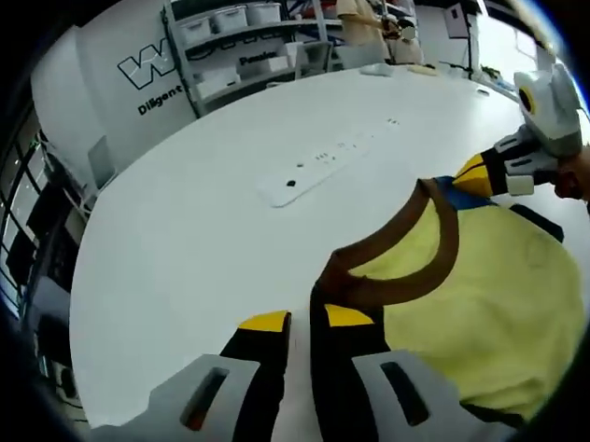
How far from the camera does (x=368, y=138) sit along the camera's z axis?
0.860 ft

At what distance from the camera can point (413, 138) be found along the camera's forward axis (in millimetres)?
248

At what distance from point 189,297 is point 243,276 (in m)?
0.058

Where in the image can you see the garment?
[482,313]

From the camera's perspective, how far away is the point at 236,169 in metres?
0.274

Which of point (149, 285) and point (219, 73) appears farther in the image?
point (219, 73)

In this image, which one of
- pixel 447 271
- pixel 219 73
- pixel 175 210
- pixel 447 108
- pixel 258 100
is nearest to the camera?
pixel 447 271

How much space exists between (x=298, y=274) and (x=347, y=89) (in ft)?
1.874

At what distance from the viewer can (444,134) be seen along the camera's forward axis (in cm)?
24.6

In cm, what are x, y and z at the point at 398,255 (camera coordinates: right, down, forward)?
(8.0, 2.7, 13.7)

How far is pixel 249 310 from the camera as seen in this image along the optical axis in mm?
138

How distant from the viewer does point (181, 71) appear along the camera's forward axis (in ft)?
4.594

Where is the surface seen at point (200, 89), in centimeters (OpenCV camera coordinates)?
(-80.0, -109.9, 124.5)

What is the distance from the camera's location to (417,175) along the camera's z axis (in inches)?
7.63

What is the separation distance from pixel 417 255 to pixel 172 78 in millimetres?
2434

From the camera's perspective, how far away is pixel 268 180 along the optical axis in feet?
0.782

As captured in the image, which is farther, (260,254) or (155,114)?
(155,114)

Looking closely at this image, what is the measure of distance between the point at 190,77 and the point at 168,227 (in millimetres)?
1648
